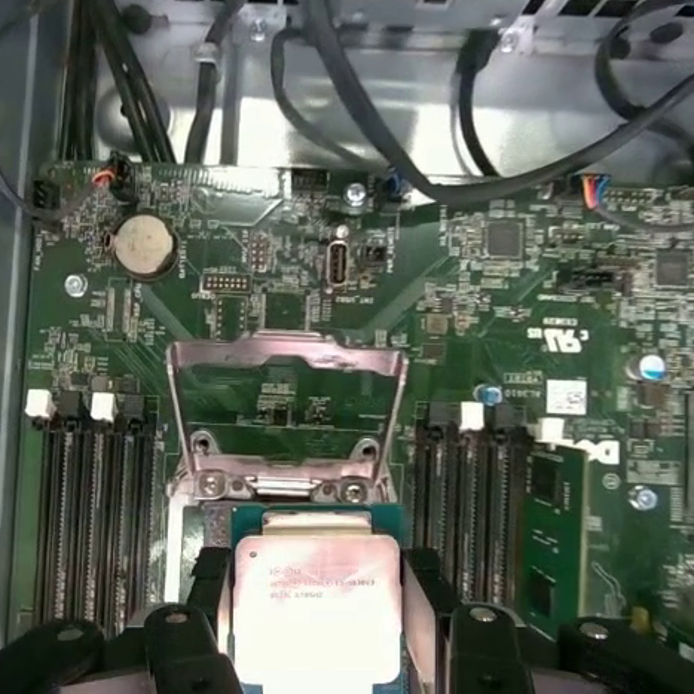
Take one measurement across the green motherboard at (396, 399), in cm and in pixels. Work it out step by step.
Real span ≈ 21.6 cm
Endpoints: (33, 399), (691, 399)
Apparent span = 691 - 33 = 658 px
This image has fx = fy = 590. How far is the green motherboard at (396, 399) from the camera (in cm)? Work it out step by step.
Distance from the camera = focal length · real span / apparent span = 590 · 21.6 / 658 = 19.4 cm
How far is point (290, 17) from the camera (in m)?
0.22
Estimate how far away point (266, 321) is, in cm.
20.1
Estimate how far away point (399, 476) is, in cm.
19.7
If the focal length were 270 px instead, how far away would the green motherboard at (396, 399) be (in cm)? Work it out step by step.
Distance from the camera = focal length · real span / apparent span = 270 · 21.6 / 658 = 8.9 cm
